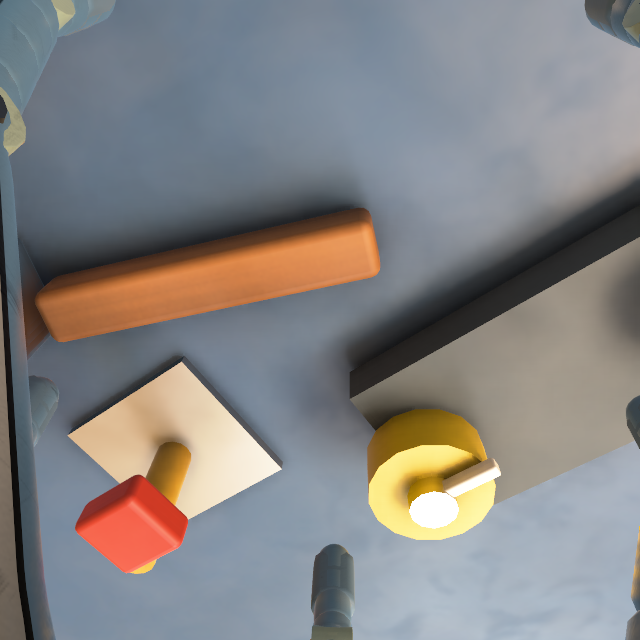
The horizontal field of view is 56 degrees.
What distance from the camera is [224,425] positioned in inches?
10.48

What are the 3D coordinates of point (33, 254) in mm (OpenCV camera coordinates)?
(-114, -26, 238)

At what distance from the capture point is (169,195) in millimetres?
224

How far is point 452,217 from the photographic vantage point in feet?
0.734

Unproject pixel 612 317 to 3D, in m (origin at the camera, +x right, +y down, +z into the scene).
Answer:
(0.105, -0.001, 0.214)

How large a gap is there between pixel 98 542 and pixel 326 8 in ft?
0.637

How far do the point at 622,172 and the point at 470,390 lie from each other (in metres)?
0.096

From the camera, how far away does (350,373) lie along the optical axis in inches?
9.91

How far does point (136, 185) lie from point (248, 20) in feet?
0.234

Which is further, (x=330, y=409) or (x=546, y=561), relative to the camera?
(x=546, y=561)

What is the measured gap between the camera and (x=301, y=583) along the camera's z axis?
0.318 metres

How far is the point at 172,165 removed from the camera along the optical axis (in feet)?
0.719

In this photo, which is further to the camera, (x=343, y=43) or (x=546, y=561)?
(x=546, y=561)

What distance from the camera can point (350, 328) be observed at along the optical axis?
24.7 cm

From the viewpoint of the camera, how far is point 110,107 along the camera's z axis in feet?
0.691

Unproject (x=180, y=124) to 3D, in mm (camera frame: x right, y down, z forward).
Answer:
(-50, -70, 212)

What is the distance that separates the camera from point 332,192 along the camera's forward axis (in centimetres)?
22.1

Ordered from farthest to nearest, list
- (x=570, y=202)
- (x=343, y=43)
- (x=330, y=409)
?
(x=330, y=409), (x=570, y=202), (x=343, y=43)

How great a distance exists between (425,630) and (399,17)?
1.002 ft

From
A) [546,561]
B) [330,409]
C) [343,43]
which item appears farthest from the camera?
[546,561]

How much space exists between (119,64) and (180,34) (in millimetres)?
24

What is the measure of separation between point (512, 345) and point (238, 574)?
0.195 metres
